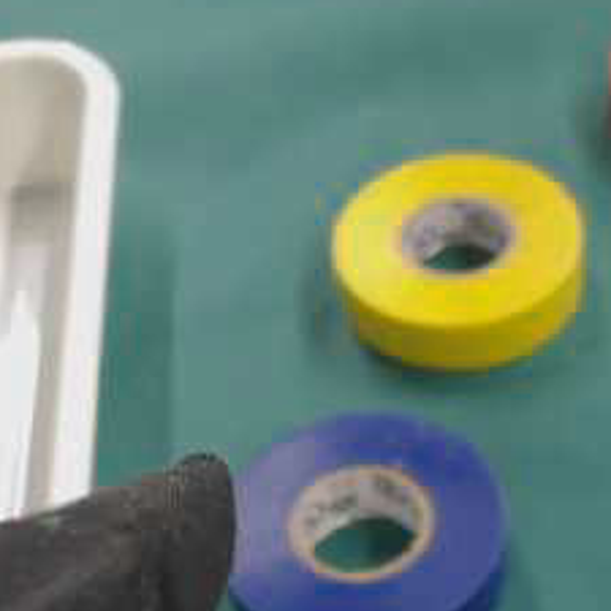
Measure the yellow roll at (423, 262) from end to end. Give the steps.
Physical size ≈ 7.3 cm
Endpoints: (335, 262), (582, 262)
Size in the image = 582 - 335 = 247 px
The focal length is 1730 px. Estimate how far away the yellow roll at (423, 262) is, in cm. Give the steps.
Distance from the camera = focal length * physical size / size in the image = 1730 * 7.3 / 247 = 51.1 cm
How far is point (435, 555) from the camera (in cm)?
44.0
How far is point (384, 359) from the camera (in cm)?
51.0
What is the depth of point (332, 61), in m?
0.605
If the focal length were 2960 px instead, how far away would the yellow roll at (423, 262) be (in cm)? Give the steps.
Distance from the camera = focal length * physical size / size in the image = 2960 * 7.3 / 247 = 87.5 cm
